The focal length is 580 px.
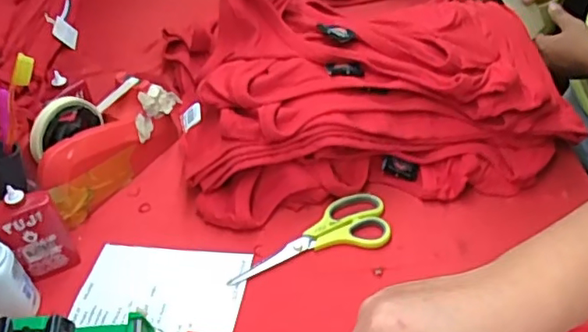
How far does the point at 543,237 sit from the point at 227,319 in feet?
1.041

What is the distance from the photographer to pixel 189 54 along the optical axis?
797 mm

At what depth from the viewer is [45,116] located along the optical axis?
2.033 feet

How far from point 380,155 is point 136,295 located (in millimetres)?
300

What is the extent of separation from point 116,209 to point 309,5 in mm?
344

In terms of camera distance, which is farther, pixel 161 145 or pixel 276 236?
pixel 161 145

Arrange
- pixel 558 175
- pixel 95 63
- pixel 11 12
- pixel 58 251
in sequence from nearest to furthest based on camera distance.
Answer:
pixel 58 251 → pixel 558 175 → pixel 11 12 → pixel 95 63

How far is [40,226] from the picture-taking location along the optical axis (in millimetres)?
569

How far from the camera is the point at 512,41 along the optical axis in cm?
70.5

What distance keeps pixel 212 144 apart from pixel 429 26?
0.297 meters

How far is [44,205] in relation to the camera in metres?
0.560

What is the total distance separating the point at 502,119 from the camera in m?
0.634

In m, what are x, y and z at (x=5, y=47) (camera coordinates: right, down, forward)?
(-0.379, -0.156, 0.764)

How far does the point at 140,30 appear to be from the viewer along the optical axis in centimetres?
101.1

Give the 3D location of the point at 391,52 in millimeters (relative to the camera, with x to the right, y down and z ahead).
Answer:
(112, -130, 675)

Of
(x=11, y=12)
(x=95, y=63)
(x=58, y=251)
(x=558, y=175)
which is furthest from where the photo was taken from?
(x=95, y=63)

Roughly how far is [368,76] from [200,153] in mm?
203

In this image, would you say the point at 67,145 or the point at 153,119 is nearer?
the point at 67,145

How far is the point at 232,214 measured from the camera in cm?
63.1

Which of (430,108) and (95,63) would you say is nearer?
(430,108)

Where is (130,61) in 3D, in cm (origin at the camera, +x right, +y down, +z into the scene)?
(-25.9, -16.5, 92.2)

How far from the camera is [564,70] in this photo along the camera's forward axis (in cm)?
80.8

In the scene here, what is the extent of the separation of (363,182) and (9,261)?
365mm
